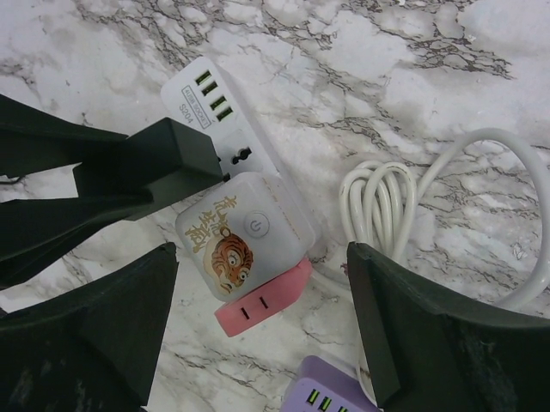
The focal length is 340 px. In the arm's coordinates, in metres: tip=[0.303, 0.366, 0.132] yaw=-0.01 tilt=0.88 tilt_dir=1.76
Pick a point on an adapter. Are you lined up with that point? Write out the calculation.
Adapter: at (271, 298)
Where the gripper would land if lowered straight down: (278, 245)
Error right in the picture ≈ -0.006 m
Error up in the picture ≈ -0.030 m
Picture right, in the arm's axes = (cos(yaw), sin(yaw)) = (cos(-0.01), sin(-0.01)) = (1.000, -0.010)
Picture up, in the arm's axes = (-sin(yaw), cos(yaw)) = (0.010, 1.000)
Move = error right · picture right + error up · picture up = -0.006 · (1.000, -0.010) + (-0.030) · (0.010, 1.000) = (-0.006, -0.030) m
Target = tip + move = (0.303, 0.366) + (-0.006, -0.030) = (0.297, 0.336) m
Length of the move = √((-0.006)² + (-0.030)²) = 0.031 m
Lined up (within 0.02 m)? 0.031 ≥ 0.02, so no
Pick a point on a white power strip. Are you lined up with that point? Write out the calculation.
White power strip: at (201, 96)
Where the gripper would land if lowered straight down: (278, 245)
Error right in the picture ≈ -0.070 m
Error up in the picture ≈ 0.099 m
Picture right, in the arm's axes = (cos(yaw), sin(yaw)) = (cos(-0.01), sin(-0.01)) = (1.000, -0.010)
Picture up, in the arm's axes = (-sin(yaw), cos(yaw)) = (0.010, 1.000)
Move = error right · picture right + error up · picture up = -0.070 · (1.000, -0.010) + 0.099 · (0.010, 1.000) = (-0.069, 0.100) m
Target = tip + move = (0.303, 0.366) + (-0.069, 0.100) = (0.234, 0.466) m
Length of the move = √((-0.069)² + 0.100²) = 0.121 m
Lined up (within 0.02 m)? 0.121 ≥ 0.02, so no
